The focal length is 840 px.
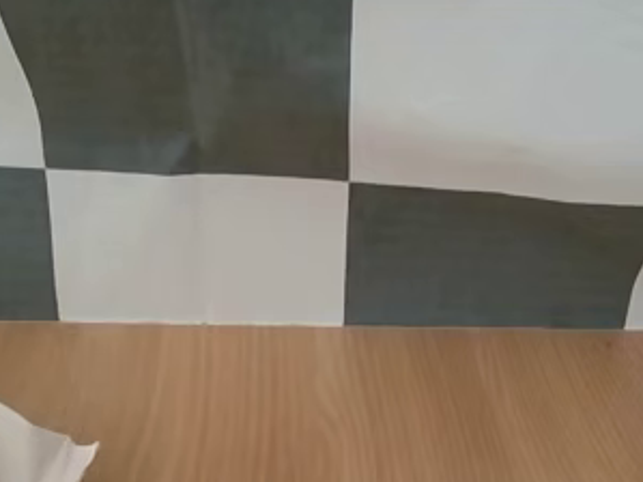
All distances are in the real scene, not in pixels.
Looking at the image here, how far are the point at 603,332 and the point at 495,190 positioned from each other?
0.113 m

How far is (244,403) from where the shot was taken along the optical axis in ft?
1.299

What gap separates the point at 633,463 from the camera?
1.198 feet

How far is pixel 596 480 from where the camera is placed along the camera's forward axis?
35.4 cm

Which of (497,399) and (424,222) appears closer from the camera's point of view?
(497,399)

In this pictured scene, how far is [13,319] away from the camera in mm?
458

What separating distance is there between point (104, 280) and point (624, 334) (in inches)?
11.41

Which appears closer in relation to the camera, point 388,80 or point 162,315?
point 388,80

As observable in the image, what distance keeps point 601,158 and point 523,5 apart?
0.087 m

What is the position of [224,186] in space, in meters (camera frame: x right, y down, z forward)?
(-0.050, -0.027, 0.431)

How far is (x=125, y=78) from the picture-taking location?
39.7 cm

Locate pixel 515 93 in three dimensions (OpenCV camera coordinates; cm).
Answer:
(9.0, -6.8, 39.4)

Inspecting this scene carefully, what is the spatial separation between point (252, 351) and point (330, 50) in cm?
16.0

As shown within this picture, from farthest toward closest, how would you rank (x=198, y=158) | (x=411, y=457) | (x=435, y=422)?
(x=198, y=158), (x=435, y=422), (x=411, y=457)

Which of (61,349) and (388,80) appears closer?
(388,80)

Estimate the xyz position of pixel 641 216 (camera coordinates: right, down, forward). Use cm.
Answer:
(16.3, -1.2, 42.8)

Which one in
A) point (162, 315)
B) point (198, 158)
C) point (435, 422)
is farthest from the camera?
point (162, 315)

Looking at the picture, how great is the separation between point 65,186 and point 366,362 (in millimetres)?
181

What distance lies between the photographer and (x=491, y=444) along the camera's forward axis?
37.5 centimetres

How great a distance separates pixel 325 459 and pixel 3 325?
20.5cm

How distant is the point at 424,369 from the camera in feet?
1.409

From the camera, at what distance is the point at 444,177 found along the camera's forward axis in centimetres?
42.1

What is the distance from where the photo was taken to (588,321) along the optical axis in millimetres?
469
